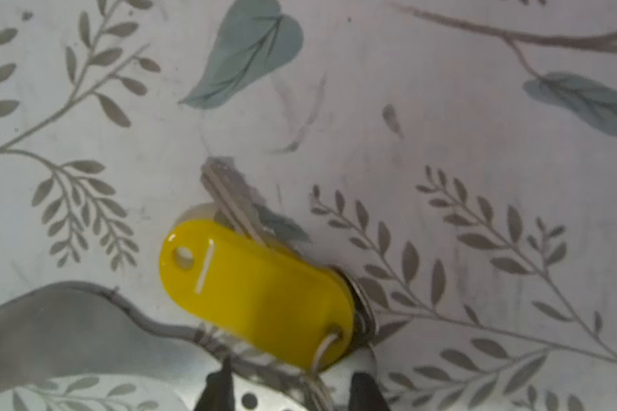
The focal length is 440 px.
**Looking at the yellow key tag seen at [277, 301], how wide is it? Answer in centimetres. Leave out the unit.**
2.2

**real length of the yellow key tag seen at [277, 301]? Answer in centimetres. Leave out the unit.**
4.9

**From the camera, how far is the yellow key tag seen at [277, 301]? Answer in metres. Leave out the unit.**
0.103

